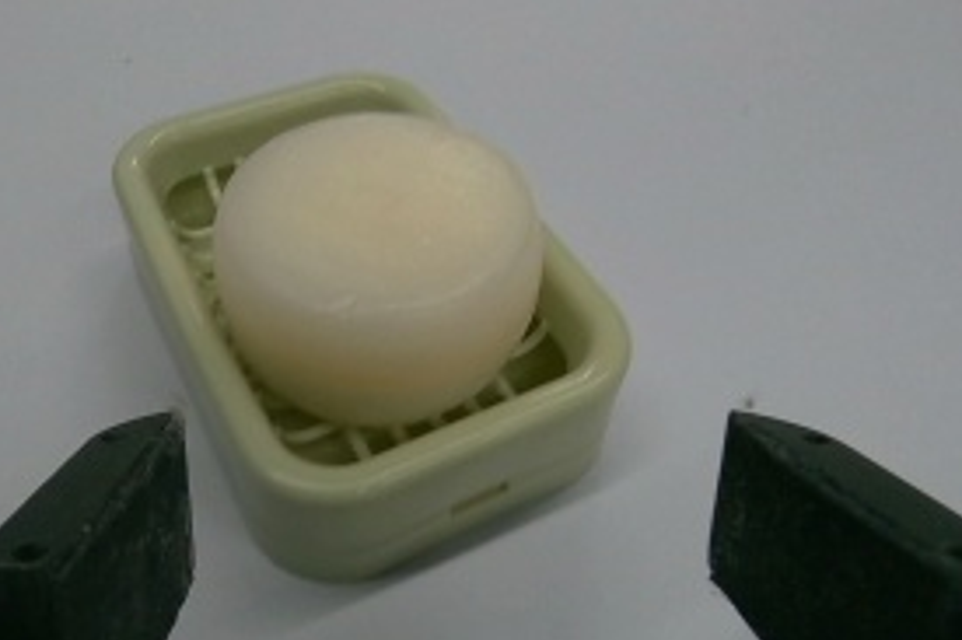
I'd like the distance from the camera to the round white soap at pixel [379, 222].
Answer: The camera is 5.6 in from the round white soap at pixel [379, 222].
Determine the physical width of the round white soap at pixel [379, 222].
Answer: Somewhere near 2.4 in.
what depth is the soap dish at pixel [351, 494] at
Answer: Approximately 5.4 in.
